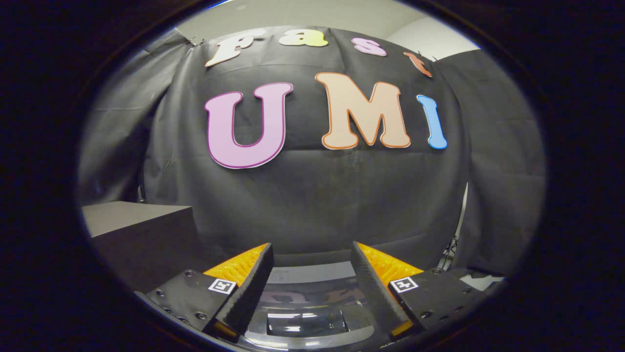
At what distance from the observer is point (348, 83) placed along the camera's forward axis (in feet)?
1.48

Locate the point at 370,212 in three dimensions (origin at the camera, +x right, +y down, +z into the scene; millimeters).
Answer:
(177, 116, 501)

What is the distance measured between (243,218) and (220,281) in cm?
42.3

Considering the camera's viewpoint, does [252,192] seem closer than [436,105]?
Yes

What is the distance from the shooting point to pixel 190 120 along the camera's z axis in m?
0.38

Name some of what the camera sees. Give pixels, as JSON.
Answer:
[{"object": "thin stand leg", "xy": [447, 256]}, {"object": "dark grey box-like block", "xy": [139, 234]}, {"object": "washing machine", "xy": [307, 320]}]

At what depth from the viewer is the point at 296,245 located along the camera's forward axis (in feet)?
1.55

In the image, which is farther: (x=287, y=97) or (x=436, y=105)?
(x=436, y=105)

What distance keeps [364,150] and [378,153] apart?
0.180 ft

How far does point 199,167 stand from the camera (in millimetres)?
408

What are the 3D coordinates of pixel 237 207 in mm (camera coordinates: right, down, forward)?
(-239, 87, 438)

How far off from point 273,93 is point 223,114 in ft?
0.57

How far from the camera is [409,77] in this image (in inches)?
20.26

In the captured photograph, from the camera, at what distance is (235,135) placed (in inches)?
16.44

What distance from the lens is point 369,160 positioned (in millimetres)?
485

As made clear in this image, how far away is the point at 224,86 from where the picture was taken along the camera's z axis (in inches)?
15.51

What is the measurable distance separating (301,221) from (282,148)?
0.829 feet
